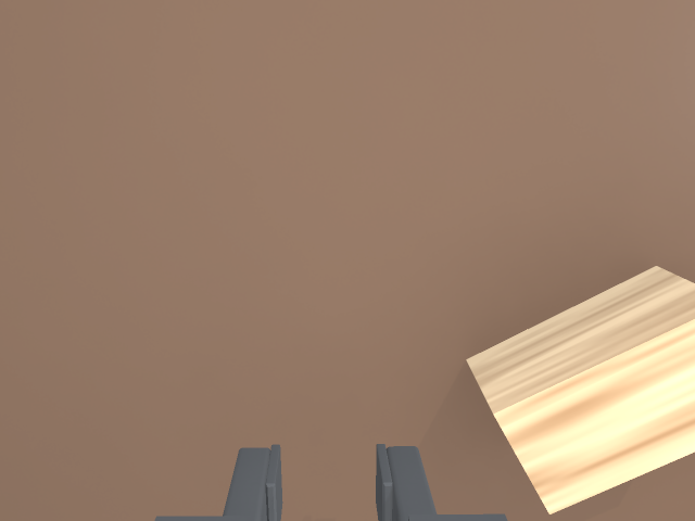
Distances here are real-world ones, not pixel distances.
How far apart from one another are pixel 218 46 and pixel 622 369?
0.121 meters

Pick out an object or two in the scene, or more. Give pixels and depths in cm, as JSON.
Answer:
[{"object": "block", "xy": [623, 385], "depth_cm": 13.0}]

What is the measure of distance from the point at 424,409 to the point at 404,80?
0.295 ft

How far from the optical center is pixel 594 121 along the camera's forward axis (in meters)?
0.146

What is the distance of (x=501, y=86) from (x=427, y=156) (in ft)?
0.080

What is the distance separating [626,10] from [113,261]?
14.4 centimetres

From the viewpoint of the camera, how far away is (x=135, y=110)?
0.476ft

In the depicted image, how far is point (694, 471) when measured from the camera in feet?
0.554

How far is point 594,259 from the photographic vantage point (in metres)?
0.154

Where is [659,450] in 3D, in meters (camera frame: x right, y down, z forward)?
(0.070, 0.043, 0.133)

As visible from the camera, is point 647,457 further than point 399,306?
No

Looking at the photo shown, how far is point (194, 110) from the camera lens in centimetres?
14.5

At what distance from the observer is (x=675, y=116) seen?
0.146m

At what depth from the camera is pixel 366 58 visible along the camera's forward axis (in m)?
0.142

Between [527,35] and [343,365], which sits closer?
[527,35]

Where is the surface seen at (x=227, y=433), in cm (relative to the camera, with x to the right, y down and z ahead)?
(-3.5, 5.1, 16.7)

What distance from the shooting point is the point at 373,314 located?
15.8 centimetres
